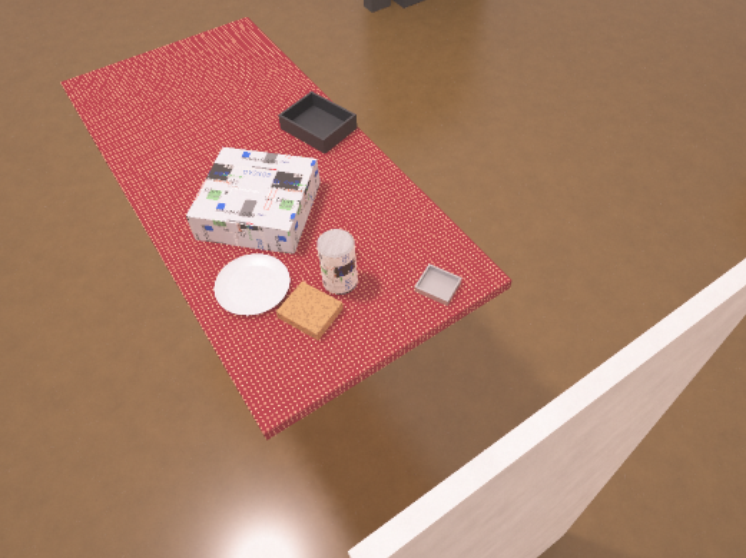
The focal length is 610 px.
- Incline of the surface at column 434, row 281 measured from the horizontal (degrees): 1 deg
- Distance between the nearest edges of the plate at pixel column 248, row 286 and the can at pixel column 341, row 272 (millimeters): 62 mm
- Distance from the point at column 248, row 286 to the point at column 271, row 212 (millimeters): 150 mm
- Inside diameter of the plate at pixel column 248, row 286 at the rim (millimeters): 138 mm
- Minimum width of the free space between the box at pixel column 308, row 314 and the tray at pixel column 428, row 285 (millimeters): 138 mm
